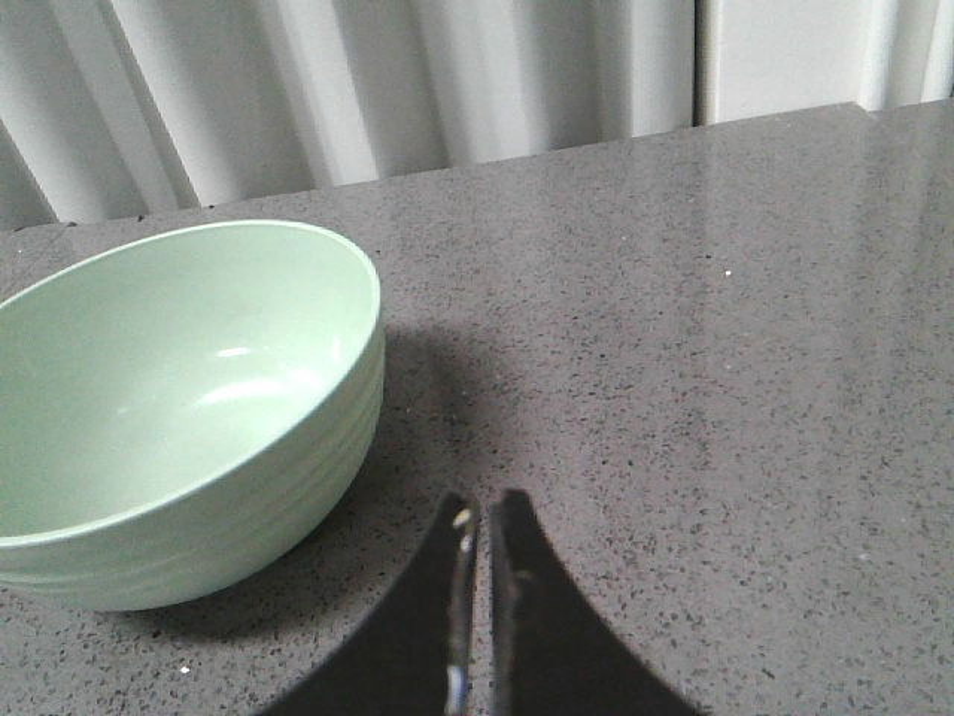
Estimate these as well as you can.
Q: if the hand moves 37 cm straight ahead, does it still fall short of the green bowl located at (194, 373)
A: no
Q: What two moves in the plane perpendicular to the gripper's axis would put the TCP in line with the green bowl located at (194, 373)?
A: left: 14.8 cm, then down: 8.0 cm
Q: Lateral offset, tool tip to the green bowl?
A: left: 14.8 cm
